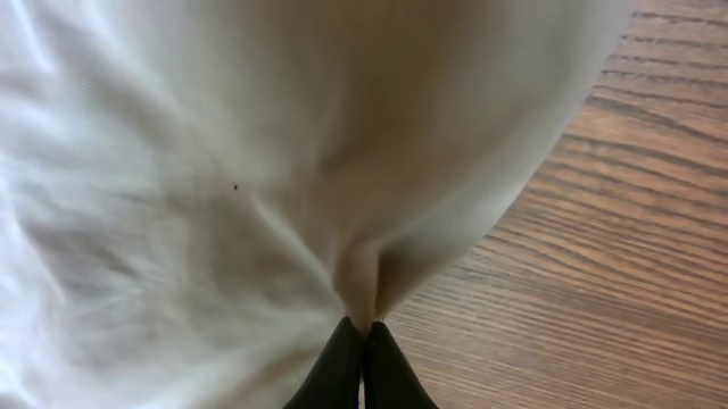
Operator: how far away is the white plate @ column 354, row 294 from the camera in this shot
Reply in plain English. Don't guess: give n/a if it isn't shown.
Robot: n/a
Operator: What's the camera depth reading for the pale cream garment @ column 229, row 170? Reply in plain English. Don't guess: give n/a if it isn't shown.
Robot: The pale cream garment @ column 229, row 170 is at a depth of 12.5cm.
Operator: Give me the direct distance from the point at column 407, row 98 to the wooden table @ column 603, row 261. Reply in plain English. Don't guess: give n/a if it isn't shown.
Robot: The vector from the point at column 407, row 98 to the wooden table @ column 603, row 261 has a length of 9.8cm.
